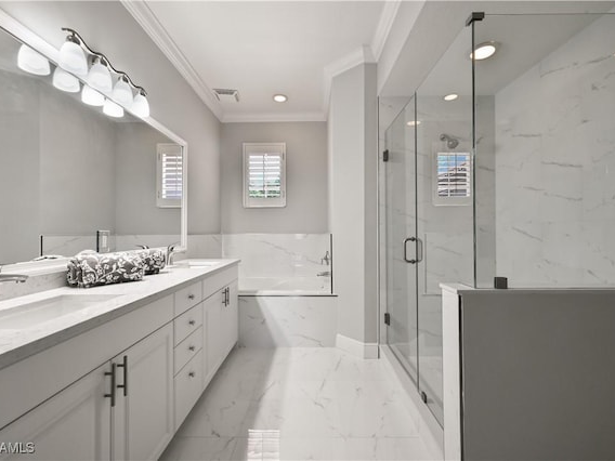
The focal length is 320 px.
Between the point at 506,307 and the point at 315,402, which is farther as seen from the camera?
the point at 315,402

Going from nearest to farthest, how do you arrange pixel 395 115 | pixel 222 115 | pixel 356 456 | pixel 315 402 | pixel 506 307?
1. pixel 506 307
2. pixel 356 456
3. pixel 315 402
4. pixel 395 115
5. pixel 222 115

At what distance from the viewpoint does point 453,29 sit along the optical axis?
1.92 m

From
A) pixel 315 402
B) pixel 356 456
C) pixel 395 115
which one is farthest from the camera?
pixel 395 115

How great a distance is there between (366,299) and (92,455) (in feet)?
7.22

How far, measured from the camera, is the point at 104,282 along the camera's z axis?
158cm

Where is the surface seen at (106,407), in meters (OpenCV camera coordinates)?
(-0.65, 0.58, 1.03)

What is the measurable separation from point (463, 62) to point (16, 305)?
2125mm

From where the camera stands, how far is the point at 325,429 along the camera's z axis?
177 cm

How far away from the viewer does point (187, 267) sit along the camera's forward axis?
98.8 inches

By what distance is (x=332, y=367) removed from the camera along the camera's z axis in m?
2.59

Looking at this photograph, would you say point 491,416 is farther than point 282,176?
No

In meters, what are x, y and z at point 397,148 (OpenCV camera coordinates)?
(0.73, -0.66, 2.57)

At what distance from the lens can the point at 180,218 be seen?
9.46ft

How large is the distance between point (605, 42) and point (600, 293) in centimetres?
129

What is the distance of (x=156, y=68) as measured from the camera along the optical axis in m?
2.46

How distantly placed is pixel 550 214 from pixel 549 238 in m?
0.14

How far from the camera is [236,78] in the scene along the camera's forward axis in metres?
3.20

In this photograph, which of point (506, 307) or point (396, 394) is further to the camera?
point (396, 394)

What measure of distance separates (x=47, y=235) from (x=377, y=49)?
2.65 m

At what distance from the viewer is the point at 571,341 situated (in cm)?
125

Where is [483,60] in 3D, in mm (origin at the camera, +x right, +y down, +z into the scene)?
(800, -776, 1443)

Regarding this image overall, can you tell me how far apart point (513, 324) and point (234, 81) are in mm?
3187
